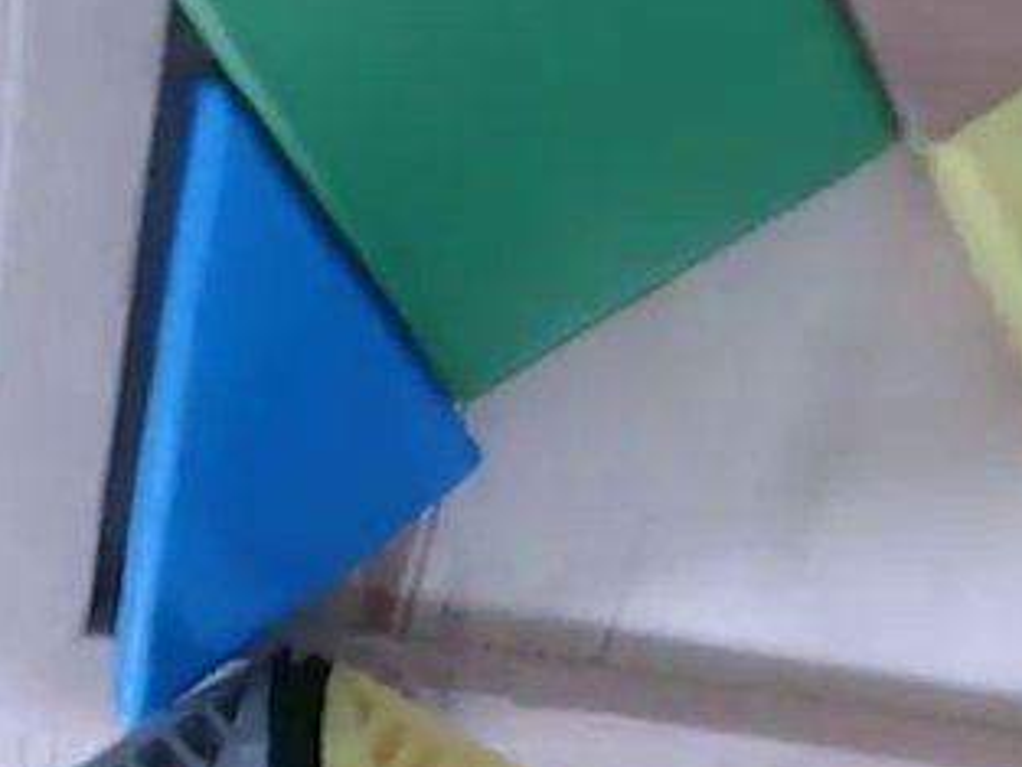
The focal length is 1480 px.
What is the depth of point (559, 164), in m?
0.100
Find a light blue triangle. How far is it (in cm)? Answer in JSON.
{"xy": [266, 435], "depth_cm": 10.4}
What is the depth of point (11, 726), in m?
0.127
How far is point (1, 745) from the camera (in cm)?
12.8
